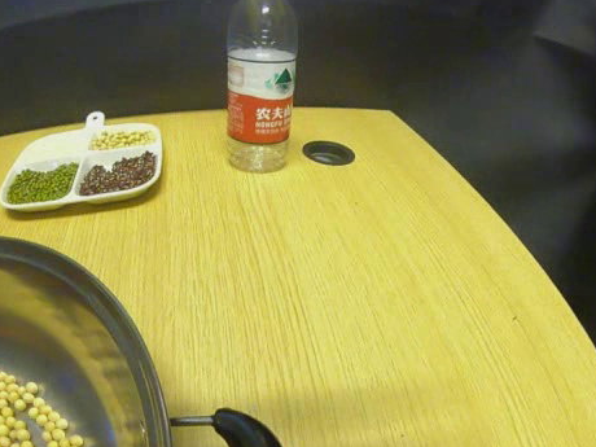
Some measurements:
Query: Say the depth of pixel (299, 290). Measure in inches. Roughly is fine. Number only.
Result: 11
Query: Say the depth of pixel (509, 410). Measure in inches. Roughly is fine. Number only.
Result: 8
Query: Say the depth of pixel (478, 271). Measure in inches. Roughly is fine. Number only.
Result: 12
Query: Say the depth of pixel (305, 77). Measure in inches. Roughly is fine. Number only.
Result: 21
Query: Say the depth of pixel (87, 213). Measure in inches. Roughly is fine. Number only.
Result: 13
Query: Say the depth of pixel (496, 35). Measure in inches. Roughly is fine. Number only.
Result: 19
